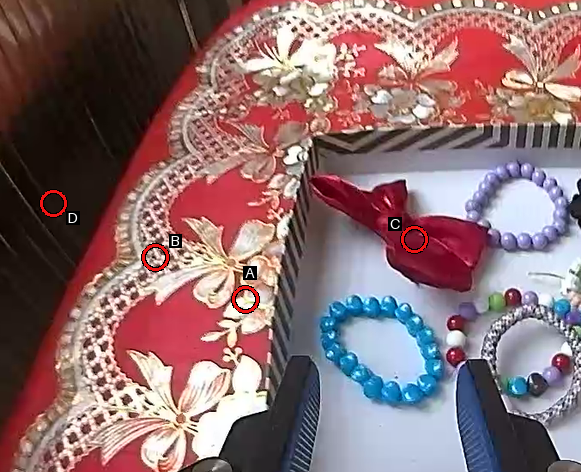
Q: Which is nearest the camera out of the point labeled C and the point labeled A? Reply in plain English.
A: The point labeled C is in front.
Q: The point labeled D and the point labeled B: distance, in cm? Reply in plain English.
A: Just about 21.4 centimetres.
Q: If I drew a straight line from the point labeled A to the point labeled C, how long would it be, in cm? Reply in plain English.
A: Just about 10.6 centimetres.
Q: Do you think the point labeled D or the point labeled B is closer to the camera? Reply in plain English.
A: the point labeled B
